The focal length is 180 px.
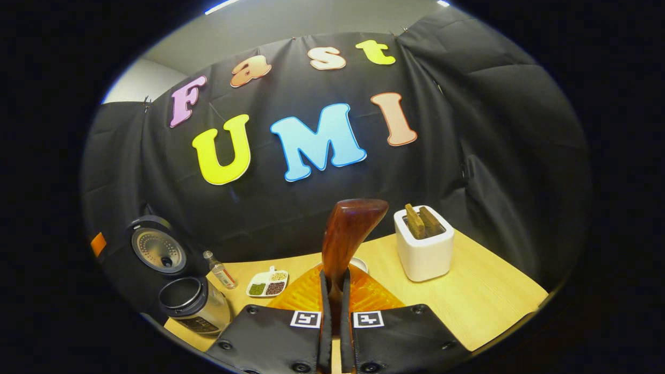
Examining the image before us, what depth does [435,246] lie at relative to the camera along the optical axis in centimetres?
29.7

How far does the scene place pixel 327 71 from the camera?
0.678 meters

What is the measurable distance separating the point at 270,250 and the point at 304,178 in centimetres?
43.3

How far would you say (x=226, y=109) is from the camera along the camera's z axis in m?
0.659

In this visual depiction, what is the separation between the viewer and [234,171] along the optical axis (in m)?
0.681

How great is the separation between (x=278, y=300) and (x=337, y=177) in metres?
0.669

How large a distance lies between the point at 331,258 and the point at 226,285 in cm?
67.9

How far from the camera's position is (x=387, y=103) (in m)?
0.706

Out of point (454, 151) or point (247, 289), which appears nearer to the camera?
point (247, 289)

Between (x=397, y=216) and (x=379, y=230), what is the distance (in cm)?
32.7

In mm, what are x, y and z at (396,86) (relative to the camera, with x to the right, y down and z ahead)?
(325, -591, 705)

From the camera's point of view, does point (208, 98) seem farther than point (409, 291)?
Yes

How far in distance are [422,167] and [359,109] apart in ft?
1.410

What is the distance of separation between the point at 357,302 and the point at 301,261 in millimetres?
634

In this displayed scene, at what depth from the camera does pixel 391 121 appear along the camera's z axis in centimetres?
71.4

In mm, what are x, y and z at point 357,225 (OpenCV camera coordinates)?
(13, 24, 92)

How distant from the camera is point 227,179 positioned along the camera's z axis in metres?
0.683

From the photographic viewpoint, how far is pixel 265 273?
0.563 meters

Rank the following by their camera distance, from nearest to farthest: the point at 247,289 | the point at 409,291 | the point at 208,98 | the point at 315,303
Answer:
the point at 315,303
the point at 409,291
the point at 247,289
the point at 208,98

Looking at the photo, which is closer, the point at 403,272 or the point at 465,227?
the point at 403,272

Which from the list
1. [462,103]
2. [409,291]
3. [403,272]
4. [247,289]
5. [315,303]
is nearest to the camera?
[315,303]

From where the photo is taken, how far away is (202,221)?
2.277 feet

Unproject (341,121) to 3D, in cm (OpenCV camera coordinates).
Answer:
(3.8, -32.4, 70.1)
